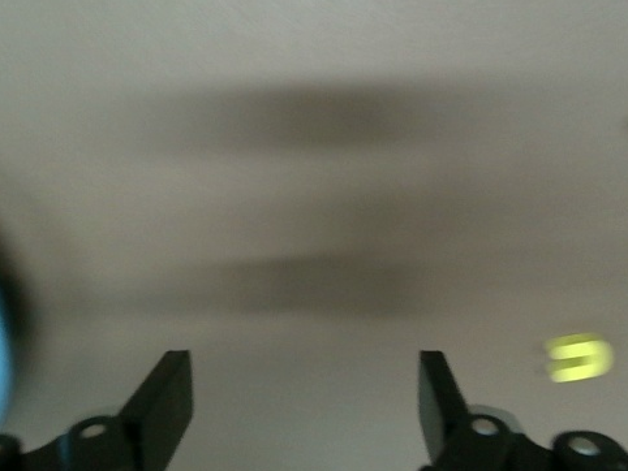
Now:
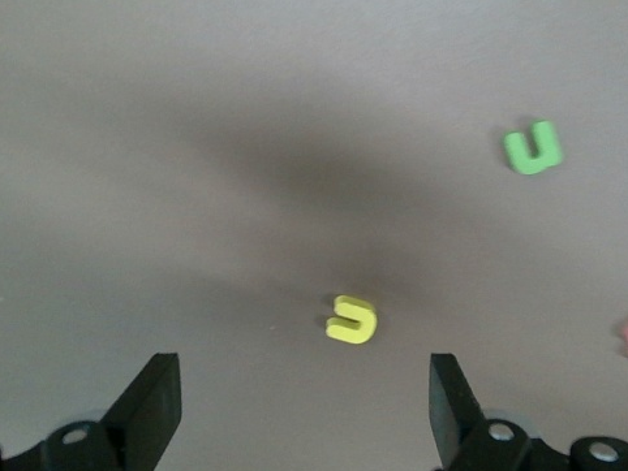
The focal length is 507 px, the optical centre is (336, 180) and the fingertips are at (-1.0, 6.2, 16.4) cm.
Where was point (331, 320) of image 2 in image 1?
[551, 365]
